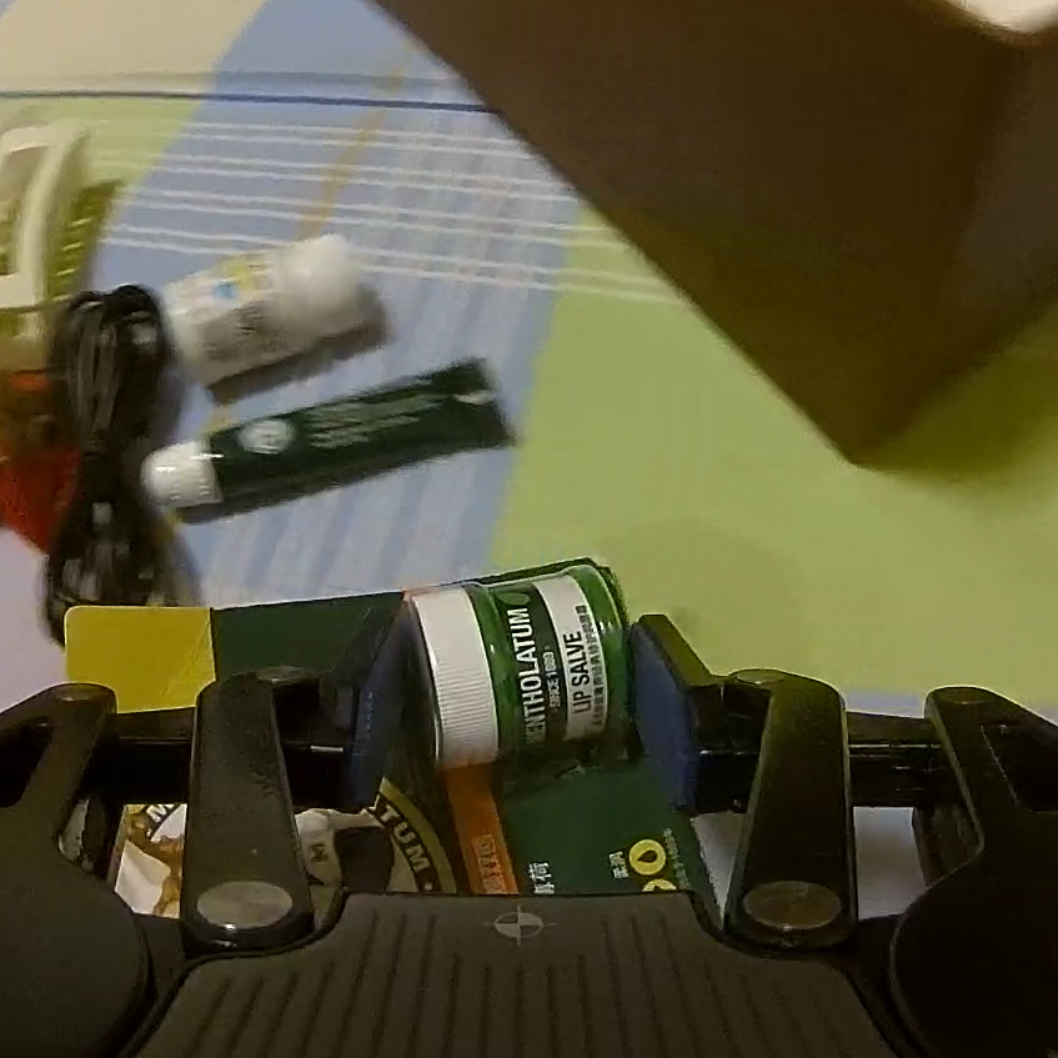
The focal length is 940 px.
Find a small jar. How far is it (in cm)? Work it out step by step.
Position in the image: (522, 655)
Edge pixels: (508, 576), (543, 760)
Span in pixels = √((543 - 508)² + (760 - 576)²) = 187 px
True span ≈ 2.9 cm
Distance = focal length · true span / span in pixels = 940 · 2.9 / 187 = 14.6 cm
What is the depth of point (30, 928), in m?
0.049
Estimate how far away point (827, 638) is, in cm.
18.6
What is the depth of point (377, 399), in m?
0.217
